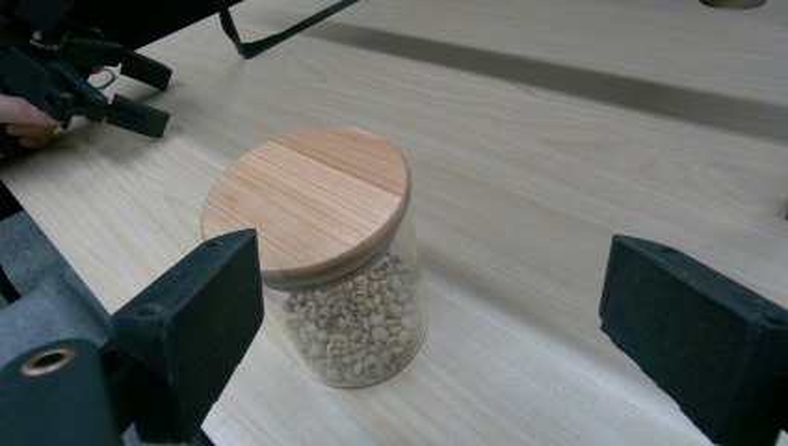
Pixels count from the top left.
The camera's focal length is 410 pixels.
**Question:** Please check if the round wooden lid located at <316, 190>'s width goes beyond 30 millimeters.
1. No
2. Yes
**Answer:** 2

